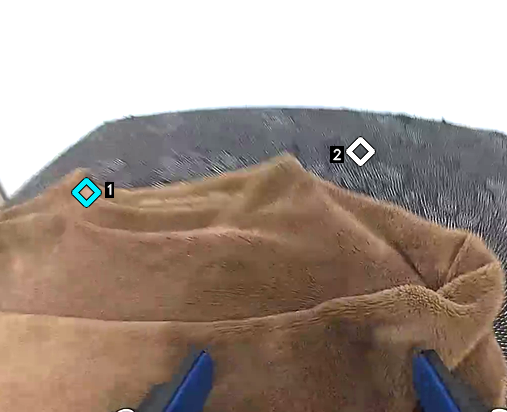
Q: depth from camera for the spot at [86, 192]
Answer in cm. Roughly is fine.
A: 26
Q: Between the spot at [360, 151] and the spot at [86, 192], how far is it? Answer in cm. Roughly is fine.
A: 27
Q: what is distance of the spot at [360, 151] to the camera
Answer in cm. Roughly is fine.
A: 30
